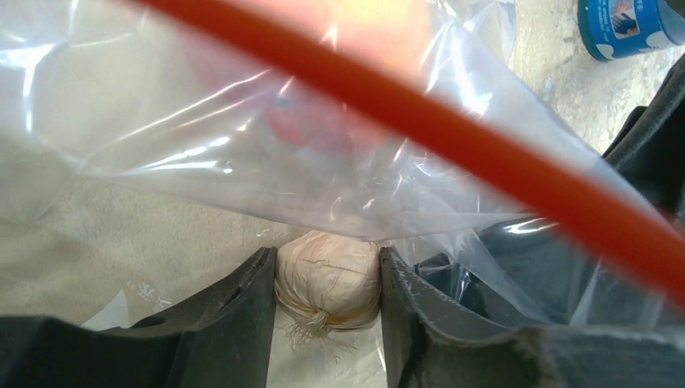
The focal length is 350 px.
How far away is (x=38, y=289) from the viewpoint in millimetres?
119

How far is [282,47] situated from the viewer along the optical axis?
0.145 metres

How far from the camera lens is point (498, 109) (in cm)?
19.8

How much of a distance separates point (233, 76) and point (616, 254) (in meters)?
0.143

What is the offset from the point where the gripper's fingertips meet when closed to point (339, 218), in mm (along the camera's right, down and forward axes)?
(4, -15, 3)

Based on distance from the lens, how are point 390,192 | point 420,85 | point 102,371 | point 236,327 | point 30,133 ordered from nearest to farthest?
1. point 102,371
2. point 236,327
3. point 30,133
4. point 390,192
5. point 420,85

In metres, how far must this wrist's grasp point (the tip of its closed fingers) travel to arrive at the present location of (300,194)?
0.028

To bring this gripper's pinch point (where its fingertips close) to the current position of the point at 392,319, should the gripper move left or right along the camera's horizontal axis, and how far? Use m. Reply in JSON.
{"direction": "right", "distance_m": 0.021}

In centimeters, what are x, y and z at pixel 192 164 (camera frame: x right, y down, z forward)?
(-6.0, -1.3, 13.4)

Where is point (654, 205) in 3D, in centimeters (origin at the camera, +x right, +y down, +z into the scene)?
(7.8, 0.2, 8.7)

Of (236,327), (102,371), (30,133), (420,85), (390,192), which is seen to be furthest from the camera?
(420,85)

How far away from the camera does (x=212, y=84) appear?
5.22 inches

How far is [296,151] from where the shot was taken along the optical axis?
5.74 inches

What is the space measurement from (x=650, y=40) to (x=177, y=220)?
28.2 centimetres

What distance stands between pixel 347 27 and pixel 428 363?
14.3 cm

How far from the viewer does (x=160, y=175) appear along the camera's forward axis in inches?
5.16

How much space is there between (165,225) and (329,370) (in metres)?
0.107

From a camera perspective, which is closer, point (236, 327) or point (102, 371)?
point (102, 371)

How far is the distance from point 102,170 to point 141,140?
0.056 ft

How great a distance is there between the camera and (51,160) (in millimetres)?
117

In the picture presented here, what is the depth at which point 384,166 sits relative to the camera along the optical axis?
0.156 metres

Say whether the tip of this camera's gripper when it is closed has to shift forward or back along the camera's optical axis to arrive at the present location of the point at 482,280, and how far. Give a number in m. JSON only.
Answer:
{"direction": "back", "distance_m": 0.024}

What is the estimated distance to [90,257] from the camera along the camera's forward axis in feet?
0.409

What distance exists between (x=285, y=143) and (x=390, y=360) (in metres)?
0.091

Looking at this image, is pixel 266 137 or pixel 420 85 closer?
pixel 266 137

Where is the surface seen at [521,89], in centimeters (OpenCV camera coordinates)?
(10.5, -6.6, 20.9)
